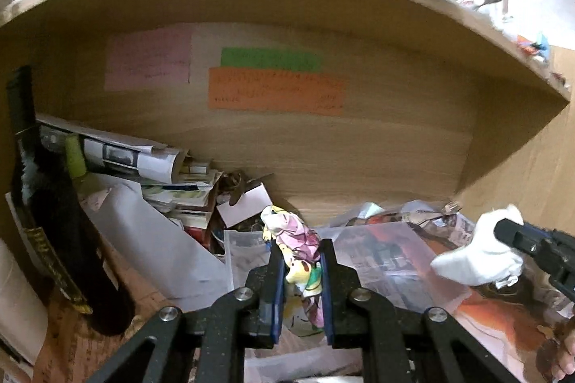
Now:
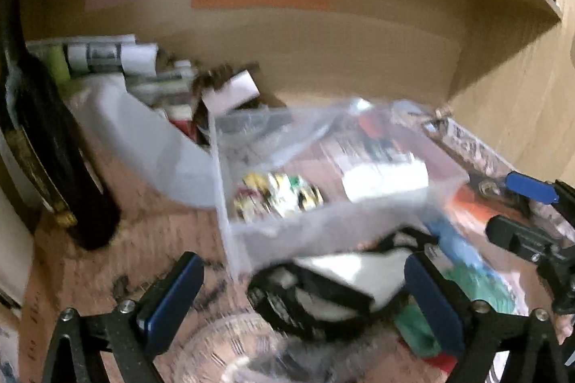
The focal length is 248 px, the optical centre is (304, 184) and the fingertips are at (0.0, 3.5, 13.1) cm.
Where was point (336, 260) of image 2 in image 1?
[337, 379]
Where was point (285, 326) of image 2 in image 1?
out of view
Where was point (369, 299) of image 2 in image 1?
out of view
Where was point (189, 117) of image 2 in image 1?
[204, 225]
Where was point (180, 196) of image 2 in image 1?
[193, 299]
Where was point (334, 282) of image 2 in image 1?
out of view
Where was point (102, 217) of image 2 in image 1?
[116, 306]
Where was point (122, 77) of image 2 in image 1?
[138, 182]
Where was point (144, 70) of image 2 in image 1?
[160, 179]
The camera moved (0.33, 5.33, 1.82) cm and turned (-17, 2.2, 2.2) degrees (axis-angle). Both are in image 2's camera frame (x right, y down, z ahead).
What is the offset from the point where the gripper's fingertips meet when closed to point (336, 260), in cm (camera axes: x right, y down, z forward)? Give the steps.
Match in image 1: (337, 379)
Lens distortion: too large to triangulate
Depth by eye: about 18.3 cm
Right of the camera: about 2.4 cm
Down from the camera: about 5.8 cm
Offset = (right, down, depth) - fingertips = (2.4, 5.8, 18.3) - (0.0, 3.5, 13.1) = (2.4, 2.3, 5.2) cm
If I closed now, would that point be between the fingertips? no
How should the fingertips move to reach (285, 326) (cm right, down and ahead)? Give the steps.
Match in image 1: out of view, so can't triangulate
Depth by eye: about 12.6 cm
Right of the camera: about -1.1 cm
Down from the camera: about 8.2 cm
Offset = (right, down, depth) - fingertips = (-1.1, 8.2, 12.6) - (0.0, 3.5, 13.1) = (-1.1, 4.7, -0.5) cm
If I closed now, would that point be between the fingertips? no
